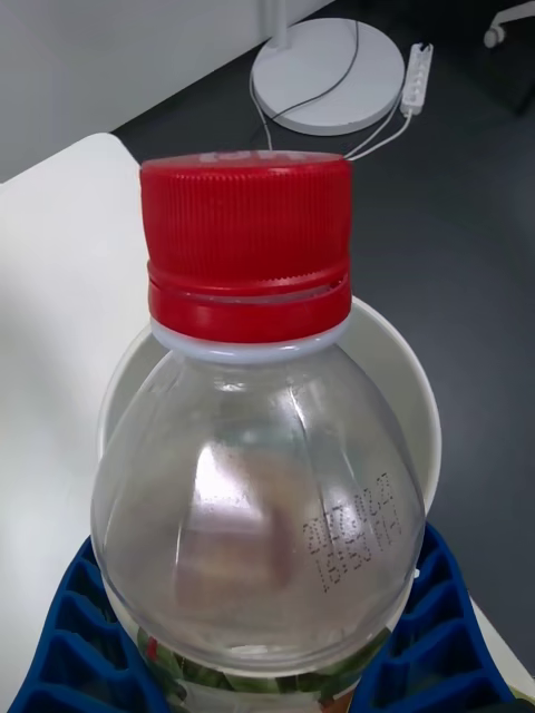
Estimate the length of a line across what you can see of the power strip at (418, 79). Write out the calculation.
Physical span ~ 7.7 cm
Endpoints: (406, 77), (426, 81)
Apparent span = sqrt((426 - 406)**2 + (81 - 77)**2) = 20 px
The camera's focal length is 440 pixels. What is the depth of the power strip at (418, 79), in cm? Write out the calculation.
Distance = focal length * physical span / apparent span = 440 * 7.7 / 20 = 169.4 cm
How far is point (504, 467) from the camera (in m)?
1.098
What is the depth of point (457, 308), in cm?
127.9
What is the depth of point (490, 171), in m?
1.459
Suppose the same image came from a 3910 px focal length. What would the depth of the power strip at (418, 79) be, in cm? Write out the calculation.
Distance = focal length * physical span / apparent span = 3910 * 7.7 / 20 = 1505.3 cm
